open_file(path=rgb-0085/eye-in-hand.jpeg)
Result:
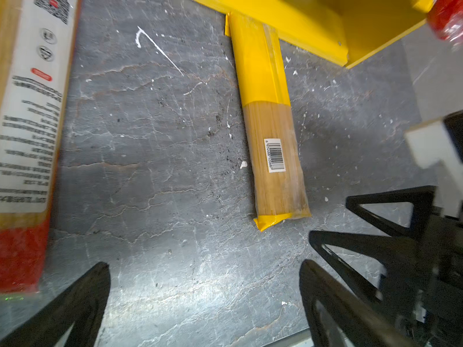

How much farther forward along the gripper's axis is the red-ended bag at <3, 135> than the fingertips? 6.5cm
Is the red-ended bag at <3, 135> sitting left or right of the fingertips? Left
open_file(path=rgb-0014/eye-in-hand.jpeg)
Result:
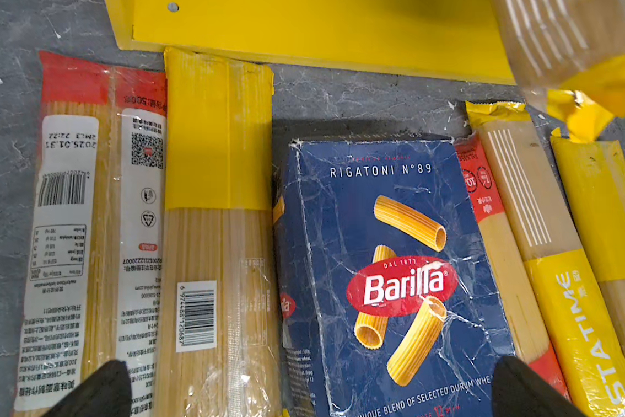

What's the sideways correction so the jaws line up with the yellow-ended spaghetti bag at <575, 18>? Right: 14.4cm
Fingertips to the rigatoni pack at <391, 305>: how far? 16.1cm
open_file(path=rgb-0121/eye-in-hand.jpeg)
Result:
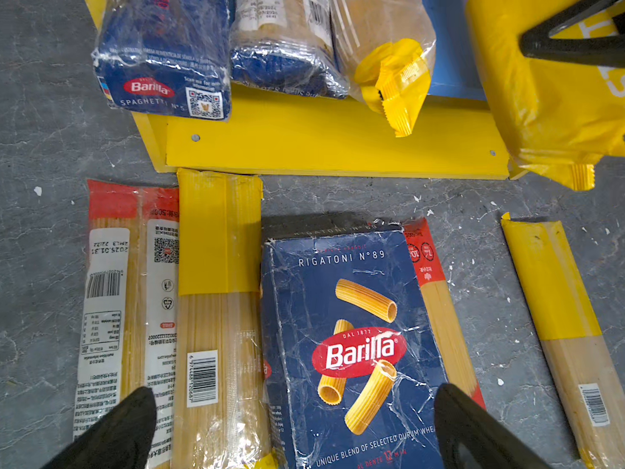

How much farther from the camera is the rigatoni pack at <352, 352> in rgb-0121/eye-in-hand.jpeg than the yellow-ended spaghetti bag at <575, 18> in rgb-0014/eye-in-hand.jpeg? 4.3cm
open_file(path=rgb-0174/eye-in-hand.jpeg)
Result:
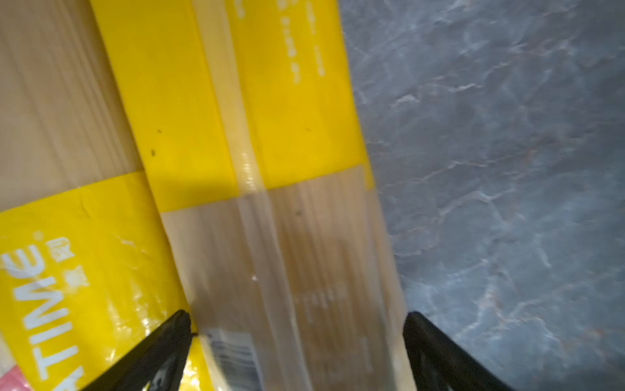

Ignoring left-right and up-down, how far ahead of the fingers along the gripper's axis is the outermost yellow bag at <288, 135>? 1.4cm
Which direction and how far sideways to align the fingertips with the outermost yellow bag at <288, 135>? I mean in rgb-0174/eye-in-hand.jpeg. Left: 0.3cm
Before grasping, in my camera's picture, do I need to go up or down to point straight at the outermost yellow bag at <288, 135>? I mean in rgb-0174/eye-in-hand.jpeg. Up
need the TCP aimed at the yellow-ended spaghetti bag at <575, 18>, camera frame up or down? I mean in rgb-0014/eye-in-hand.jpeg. Up
